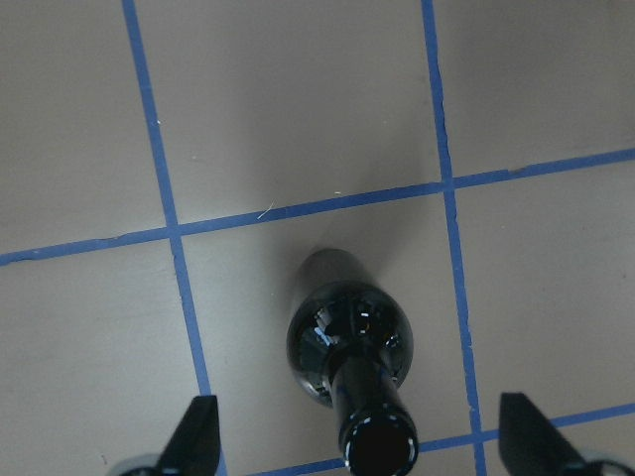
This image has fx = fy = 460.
**So which is further, point (51, 361) or point (537, 418)? Answer in a sentence.**
That's point (51, 361).

**How far from point (601, 52) is point (481, 418) in metres? A rough figure will do. Tell me briefly.**
0.34 m or so.

**What's the distance to point (108, 48) from the camera position in metres? A rough figure will do. Answer in a sentence.**
It's roughly 0.37 m from the lens.

**distance camera point (13, 295)
[metres] A rough figure will do. Tell me briefly.**
Maybe 0.40 m.

**Need depth of point (601, 52) from the camera. [metres] A rough figure will do. Tell me briefly.**
0.39 m or so.

